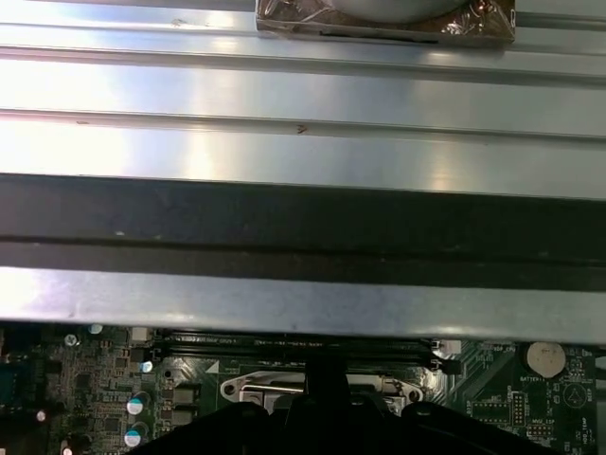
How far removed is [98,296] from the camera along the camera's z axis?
4.74 inches

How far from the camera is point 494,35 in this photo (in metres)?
0.229

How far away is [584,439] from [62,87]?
0.356m

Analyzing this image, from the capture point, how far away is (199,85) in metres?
0.234

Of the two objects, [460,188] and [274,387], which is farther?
[460,188]

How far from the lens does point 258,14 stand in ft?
0.744

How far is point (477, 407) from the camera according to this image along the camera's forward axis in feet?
0.628

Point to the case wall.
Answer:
(303,228)

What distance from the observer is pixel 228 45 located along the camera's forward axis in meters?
0.235

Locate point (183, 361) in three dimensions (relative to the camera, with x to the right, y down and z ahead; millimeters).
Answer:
(-60, 66, 190)

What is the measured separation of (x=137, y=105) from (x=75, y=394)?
167 millimetres

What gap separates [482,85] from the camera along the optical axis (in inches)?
9.41

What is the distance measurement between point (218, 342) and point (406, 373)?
97 mm

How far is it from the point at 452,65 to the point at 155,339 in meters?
0.237

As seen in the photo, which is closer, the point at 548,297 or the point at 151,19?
the point at 548,297

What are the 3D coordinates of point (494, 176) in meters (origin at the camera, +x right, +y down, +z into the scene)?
(0.122, -0.034, 0.234)

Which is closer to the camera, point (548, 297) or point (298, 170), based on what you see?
point (548, 297)

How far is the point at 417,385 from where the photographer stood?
0.191 metres
